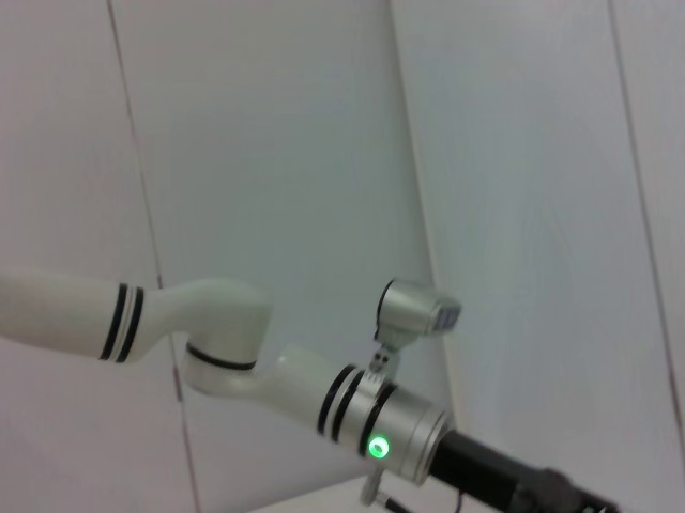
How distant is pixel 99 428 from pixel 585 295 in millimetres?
557

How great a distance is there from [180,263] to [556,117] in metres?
0.458

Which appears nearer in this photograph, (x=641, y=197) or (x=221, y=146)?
(x=641, y=197)

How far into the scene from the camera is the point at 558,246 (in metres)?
0.686

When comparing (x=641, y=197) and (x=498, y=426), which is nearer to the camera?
(x=641, y=197)

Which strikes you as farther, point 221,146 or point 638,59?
point 221,146

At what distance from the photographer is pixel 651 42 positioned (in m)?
0.559

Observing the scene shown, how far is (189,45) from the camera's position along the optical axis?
29.47 inches

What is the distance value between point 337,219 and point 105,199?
284 mm

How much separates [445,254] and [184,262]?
0.331 metres

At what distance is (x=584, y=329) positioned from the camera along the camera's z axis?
2.189 feet

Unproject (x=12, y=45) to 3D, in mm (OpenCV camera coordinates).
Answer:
(-367, -232, 711)

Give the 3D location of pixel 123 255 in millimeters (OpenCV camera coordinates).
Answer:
(-266, -3, 766)

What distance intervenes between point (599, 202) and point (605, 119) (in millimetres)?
78

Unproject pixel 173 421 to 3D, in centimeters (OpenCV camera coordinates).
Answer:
(-21.0, 19.6, 78.0)

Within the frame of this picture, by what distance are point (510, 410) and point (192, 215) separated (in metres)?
0.453

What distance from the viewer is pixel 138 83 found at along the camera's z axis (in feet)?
2.453

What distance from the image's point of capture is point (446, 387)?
0.872 meters

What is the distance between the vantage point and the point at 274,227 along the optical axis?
2.707 ft

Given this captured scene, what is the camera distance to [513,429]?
78.9cm

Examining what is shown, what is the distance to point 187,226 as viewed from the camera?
2.595ft
